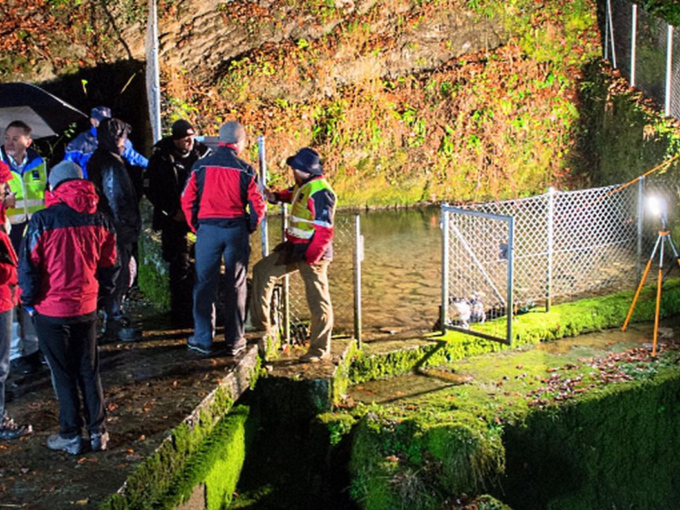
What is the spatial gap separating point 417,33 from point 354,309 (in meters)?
9.20

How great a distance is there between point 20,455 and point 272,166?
10.3m

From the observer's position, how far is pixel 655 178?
13.7 metres

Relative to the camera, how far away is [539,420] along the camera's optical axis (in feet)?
28.4

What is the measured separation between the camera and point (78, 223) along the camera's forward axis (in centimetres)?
626

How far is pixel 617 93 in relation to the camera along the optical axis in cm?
1644

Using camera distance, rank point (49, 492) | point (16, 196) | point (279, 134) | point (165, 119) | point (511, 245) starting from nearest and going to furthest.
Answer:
point (49, 492), point (16, 196), point (511, 245), point (165, 119), point (279, 134)

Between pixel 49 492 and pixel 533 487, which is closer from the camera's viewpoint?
pixel 49 492

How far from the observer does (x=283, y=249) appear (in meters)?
8.59

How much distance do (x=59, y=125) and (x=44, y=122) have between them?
157mm

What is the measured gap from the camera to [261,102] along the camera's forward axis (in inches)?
640

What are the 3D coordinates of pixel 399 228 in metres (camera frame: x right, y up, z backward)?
(0.99, 0.44, -15.33)

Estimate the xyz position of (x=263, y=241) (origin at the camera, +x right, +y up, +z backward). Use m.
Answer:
(-0.78, 0.13, -9.43)

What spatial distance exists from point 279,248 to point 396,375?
209 cm

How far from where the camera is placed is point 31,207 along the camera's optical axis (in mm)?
8021

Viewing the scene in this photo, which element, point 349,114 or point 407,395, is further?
point 349,114

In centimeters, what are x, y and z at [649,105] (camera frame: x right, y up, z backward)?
(512, 248, -1529)

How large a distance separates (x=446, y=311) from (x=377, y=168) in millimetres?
7021

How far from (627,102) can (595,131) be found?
127cm

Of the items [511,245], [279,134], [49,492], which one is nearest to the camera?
[49,492]

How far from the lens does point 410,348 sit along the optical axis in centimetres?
982

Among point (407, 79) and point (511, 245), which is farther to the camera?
point (407, 79)

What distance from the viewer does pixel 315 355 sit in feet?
29.1
